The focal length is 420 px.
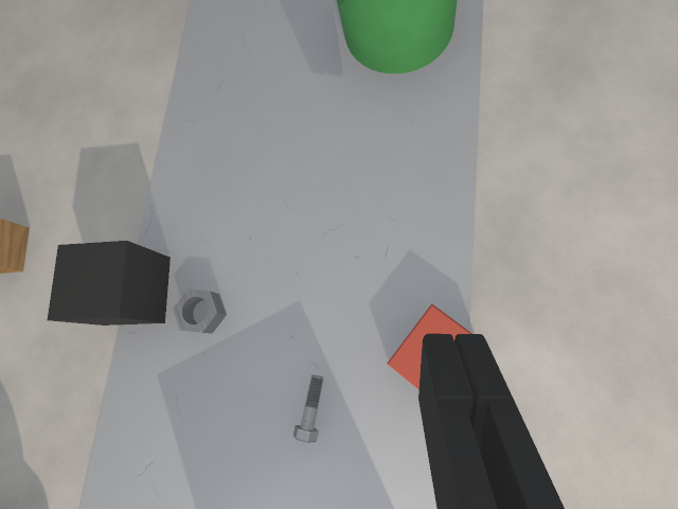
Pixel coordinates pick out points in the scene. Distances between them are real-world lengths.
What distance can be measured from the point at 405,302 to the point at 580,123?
16.2 centimetres

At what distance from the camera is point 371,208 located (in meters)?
0.273

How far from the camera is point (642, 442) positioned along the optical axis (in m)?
0.218

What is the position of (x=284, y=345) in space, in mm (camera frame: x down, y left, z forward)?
(56, 33, 263)

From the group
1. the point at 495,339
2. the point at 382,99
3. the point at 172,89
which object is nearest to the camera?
the point at 495,339

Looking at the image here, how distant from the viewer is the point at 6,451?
28.2 cm

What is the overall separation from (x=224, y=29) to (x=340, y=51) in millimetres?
96

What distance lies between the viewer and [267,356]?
10.35 inches

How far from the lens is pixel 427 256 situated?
25.9cm

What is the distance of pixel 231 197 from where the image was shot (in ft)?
0.960

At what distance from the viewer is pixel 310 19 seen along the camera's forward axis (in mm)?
315

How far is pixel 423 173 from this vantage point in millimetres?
272

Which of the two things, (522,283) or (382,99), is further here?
(382,99)

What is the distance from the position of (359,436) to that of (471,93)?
0.752 feet

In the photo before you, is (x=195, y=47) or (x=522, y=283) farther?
(x=195, y=47)

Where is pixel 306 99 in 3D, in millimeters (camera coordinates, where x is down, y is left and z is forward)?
(-110, 22, 300)

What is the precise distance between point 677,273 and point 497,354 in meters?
0.113
